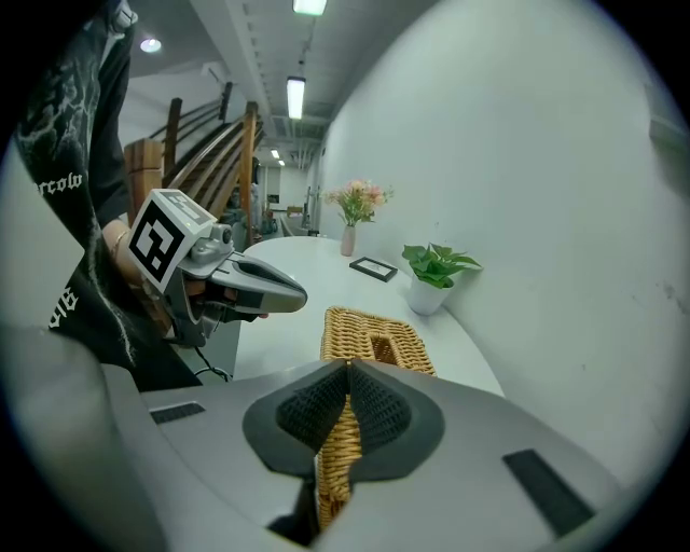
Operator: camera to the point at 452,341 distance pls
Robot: The point at 452,341 sits about 0.345 metres away.
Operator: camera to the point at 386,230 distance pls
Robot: The point at 386,230 sits about 0.798 metres away.
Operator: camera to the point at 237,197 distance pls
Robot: The point at 237,197 sits about 2.690 metres away.
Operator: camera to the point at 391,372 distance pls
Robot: The point at 391,372 sits about 0.087 metres away.
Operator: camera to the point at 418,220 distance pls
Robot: The point at 418,220 sits about 0.578 metres away.
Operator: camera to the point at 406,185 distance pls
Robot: The point at 406,185 sits about 0.630 metres away.
